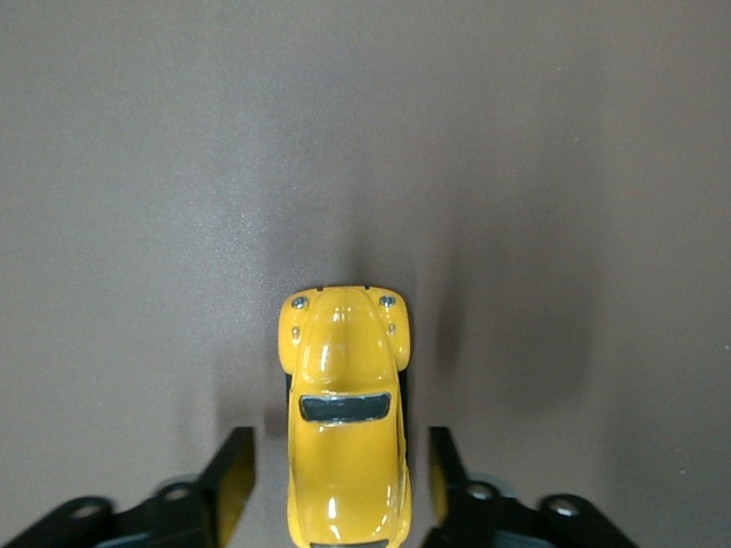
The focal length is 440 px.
> How far off is the yellow beetle car located at (344, 429) from whoever took this picture (millimetres)? Leave out the unit.
142
> is the camera less than 86 mm away from the point at (137, 61)
No.
> Quick one: depth of the point at (194, 30) (millimetres)? Leave out the unit.
165
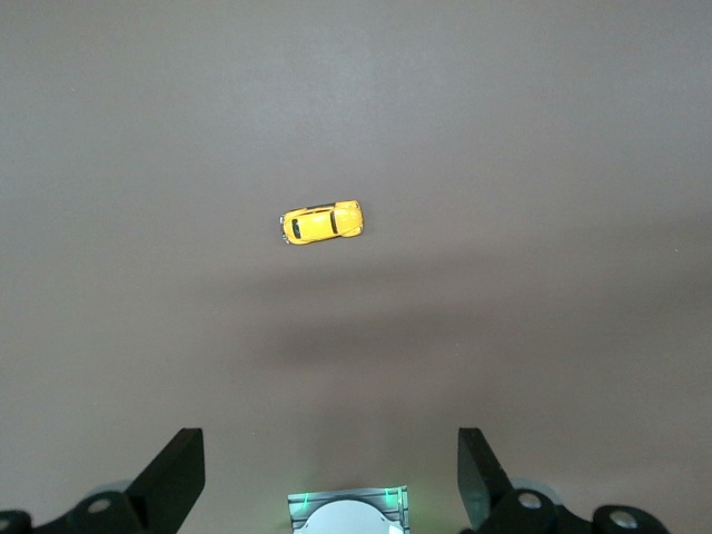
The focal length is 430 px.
> How far off is the yellow beetle car located at (322, 224) from whoever took this picture (millimetres)? Leave out the unit.
559
> is the camera less than 1400 mm away from the point at (474, 305)
Yes.
> Quick one: depth of the point at (508, 164) (millimetres)? Leave out the unit.
577
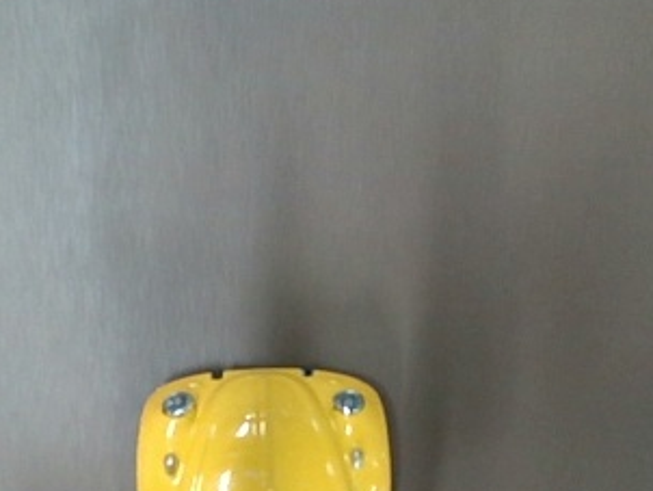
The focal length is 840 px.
> How far off is the point at (57, 403) from whoever took this picture (millimetres)? Leave out the unit.
162
> is the camera less than 80 mm away from the point at (42, 50)
No.
> Quick one: depth of the point at (504, 139) (millimetres)? Leave out the unit.
167
